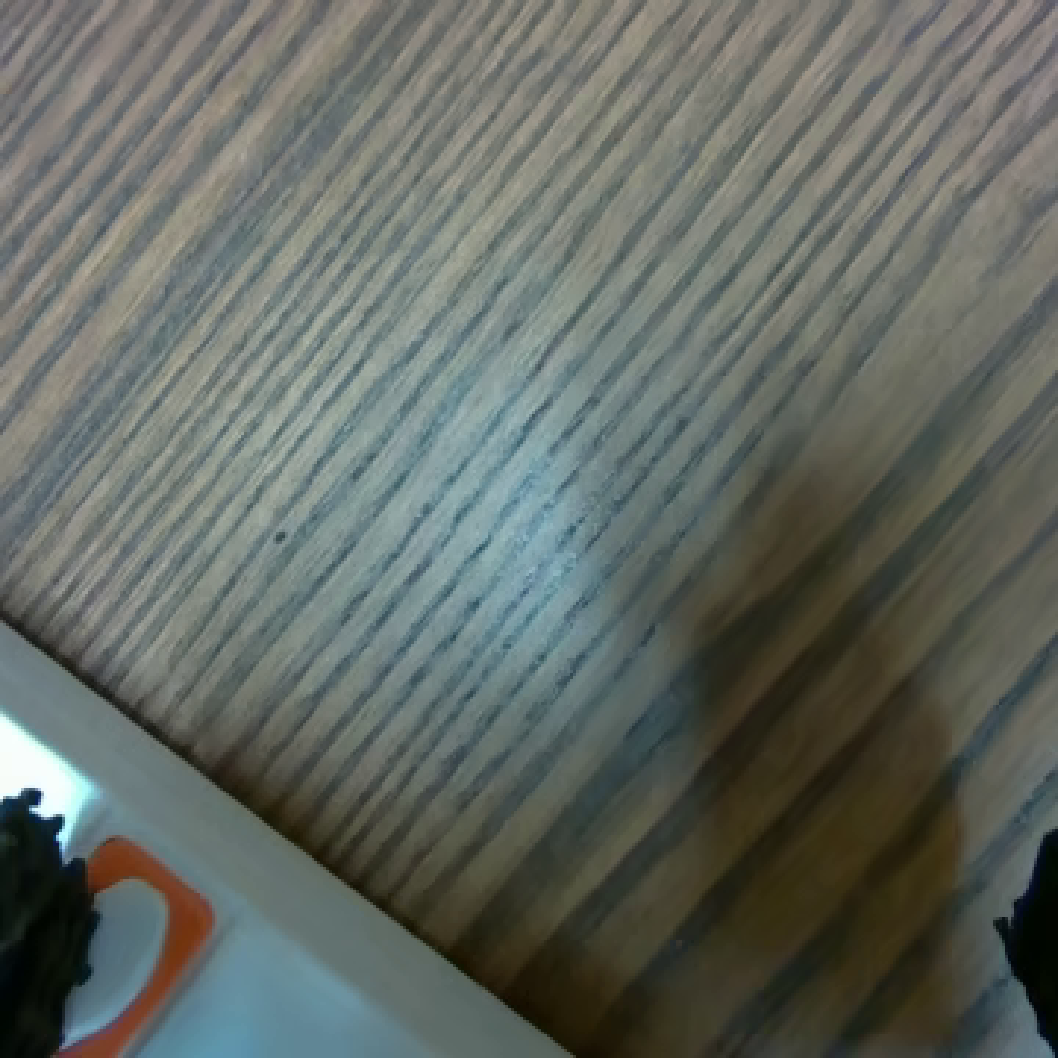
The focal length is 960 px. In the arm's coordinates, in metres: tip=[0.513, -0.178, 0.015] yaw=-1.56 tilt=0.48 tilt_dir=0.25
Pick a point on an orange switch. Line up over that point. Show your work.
Orange switch: pixel (119, 938)
Going straight down, the gripper lands at: (589, 818)
Offset right in the picture ≈ -0.048 m
Offset up in the picture ≈ -0.009 m
Picture right, in the arm's axes = (cos(yaw), sin(yaw)) = (cos(-1.56), sin(-1.56)) = (0.011, -1.000)
Picture up, in the arm's axes = (-sin(yaw), cos(yaw)) = (1.000, 0.011)
Move = offset right × picture right + offset up × picture up = -0.048 × (0.011, -1.000) + (-0.009) × (1.000, 0.011) = (-0.010, 0.048) m
New position = tip + move = (0.513, -0.178) + (-0.010, 0.048) = (0.503, -0.130) m
Distance to move = √((-0.010)² + 0.048²) = 0.049 m
Lined up before moving (within 0.02 m)? 0.049 ≥ 0.02, so no
